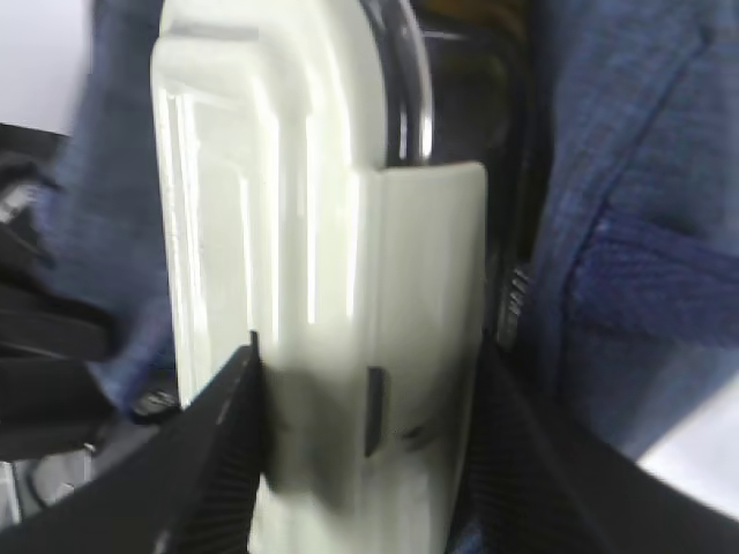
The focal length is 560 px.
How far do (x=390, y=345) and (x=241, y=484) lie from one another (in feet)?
0.103

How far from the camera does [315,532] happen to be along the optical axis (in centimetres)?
10.3

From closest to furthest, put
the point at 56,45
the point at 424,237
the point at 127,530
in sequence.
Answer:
the point at 127,530 < the point at 424,237 < the point at 56,45

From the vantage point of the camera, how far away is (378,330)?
0.291 ft

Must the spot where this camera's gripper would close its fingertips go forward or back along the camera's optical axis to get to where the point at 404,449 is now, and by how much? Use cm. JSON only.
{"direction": "back", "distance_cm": 2.6}

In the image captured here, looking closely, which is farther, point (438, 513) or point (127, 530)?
point (438, 513)

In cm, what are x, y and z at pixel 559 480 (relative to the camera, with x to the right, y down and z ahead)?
(2.3, 2.8, 7.0)

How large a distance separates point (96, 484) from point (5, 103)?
27.76 inches

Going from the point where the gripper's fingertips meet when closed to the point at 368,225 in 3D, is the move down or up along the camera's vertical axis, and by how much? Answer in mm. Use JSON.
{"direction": "up", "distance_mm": 30}

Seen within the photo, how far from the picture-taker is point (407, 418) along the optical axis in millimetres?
93

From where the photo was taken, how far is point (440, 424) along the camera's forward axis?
9.6 cm

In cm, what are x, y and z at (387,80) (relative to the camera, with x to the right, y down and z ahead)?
(0.2, -2.6, 8.5)

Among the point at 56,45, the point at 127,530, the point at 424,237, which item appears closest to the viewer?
the point at 127,530

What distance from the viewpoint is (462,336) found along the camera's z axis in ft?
0.306

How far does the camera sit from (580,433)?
0.082m

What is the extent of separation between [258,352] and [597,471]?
0.061m

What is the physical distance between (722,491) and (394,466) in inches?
4.43

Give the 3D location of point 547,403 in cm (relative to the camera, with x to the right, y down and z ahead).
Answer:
(2.8, 2.4, 9.1)

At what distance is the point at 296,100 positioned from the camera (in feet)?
0.287

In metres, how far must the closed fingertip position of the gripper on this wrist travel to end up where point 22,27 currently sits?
0.623

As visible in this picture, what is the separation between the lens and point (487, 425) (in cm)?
9.6

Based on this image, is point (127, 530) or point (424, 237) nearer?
point (127, 530)

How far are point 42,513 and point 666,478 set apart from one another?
16.2 cm

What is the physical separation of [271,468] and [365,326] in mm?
37

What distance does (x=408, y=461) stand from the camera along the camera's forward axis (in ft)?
0.314

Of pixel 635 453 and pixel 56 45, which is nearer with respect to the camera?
pixel 635 453

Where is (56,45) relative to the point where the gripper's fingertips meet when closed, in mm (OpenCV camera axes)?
(-331, -247, 480)
